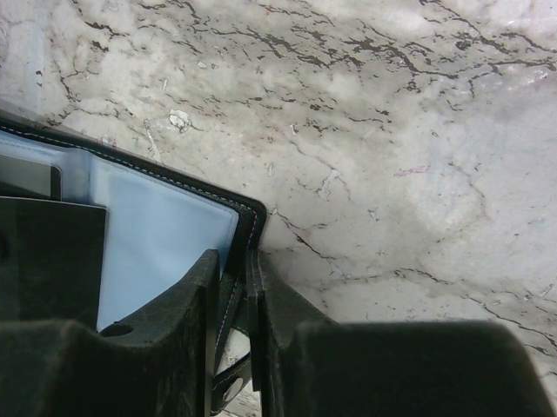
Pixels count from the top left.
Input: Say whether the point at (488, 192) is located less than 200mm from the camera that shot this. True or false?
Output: true
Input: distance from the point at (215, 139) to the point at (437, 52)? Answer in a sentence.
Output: My estimate is 76mm.
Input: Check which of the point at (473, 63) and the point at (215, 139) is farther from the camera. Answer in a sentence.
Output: The point at (215, 139) sits farther back.
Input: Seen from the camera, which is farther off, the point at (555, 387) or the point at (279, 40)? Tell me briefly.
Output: The point at (555, 387), by depth.
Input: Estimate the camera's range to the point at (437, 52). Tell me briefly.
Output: 112mm or so.
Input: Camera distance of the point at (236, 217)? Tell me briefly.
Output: 143mm or so.
